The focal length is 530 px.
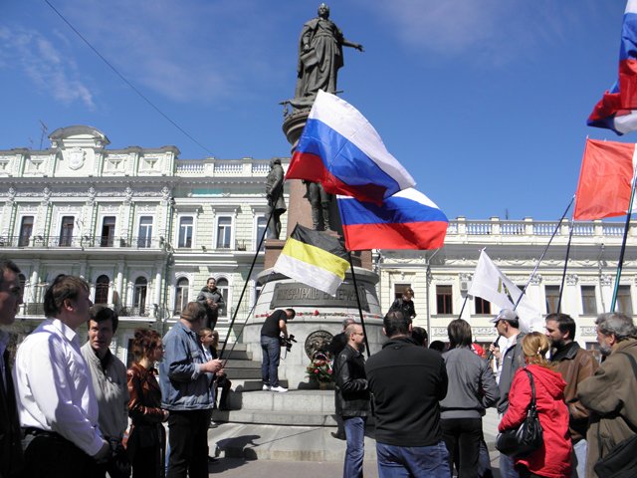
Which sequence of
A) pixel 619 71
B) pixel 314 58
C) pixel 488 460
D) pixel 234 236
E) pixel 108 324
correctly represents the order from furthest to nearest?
pixel 234 236
pixel 314 58
pixel 619 71
pixel 488 460
pixel 108 324

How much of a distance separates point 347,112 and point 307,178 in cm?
86

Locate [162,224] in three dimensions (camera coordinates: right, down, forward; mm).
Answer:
(-11086, -1027, 38062)

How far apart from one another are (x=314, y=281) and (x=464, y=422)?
2.01 meters

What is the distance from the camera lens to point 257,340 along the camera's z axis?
10.6m

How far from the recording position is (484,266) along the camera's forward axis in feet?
28.2

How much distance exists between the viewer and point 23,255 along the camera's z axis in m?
38.0

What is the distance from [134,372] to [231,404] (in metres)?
3.89

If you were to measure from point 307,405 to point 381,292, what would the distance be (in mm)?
24423

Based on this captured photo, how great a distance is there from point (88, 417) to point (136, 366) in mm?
1510

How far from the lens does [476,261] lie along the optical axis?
106 ft

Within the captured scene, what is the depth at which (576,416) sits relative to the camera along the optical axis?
13.6 ft

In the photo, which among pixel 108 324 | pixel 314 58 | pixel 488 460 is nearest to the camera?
pixel 108 324

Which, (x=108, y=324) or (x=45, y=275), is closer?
(x=108, y=324)

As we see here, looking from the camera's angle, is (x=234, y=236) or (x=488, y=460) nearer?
(x=488, y=460)

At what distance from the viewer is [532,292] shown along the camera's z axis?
32.2 metres

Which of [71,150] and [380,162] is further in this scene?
[71,150]

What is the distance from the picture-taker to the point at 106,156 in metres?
39.5

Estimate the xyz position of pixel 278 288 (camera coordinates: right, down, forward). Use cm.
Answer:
(-80, 98, 1068)

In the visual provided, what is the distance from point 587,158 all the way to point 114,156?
37058 mm

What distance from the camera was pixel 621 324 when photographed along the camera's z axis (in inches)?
161

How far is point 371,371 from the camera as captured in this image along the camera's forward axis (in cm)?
384

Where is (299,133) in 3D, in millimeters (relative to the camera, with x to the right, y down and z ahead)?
(-438, -2368, 12062)
